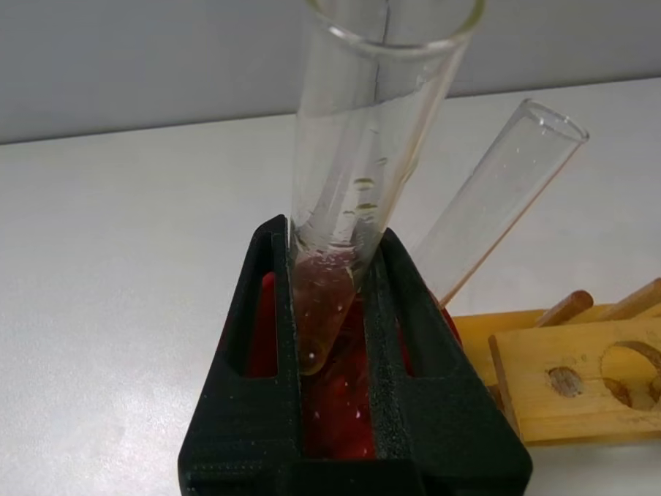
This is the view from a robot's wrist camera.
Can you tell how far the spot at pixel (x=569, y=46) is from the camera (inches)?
11.8

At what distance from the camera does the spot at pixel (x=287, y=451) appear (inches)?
2.7

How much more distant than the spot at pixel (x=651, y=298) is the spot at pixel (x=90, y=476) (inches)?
1.3

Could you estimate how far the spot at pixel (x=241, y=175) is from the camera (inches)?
11.8

